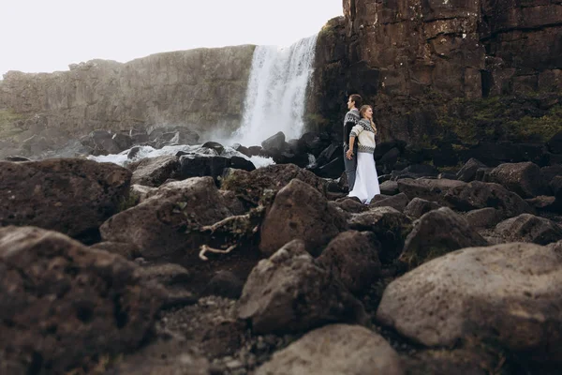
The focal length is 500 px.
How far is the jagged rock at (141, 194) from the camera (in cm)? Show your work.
Edge pixels: (130, 189), (157, 189)
True span ≈ 29.7 cm
Span in the image = 157 − 130 = 27 px
Distance = focal length × true span ÷ span in the image = 500 × 29.7 ÷ 27 = 550.0 cm
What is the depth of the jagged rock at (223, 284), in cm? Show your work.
Edge pixels: (206, 284), (243, 284)
True span ≈ 31.9 cm
Span in the image = 243 − 206 = 37 px
Distance = focal length × true span ÷ span in the image = 500 × 31.9 ÷ 37 = 431.1 cm
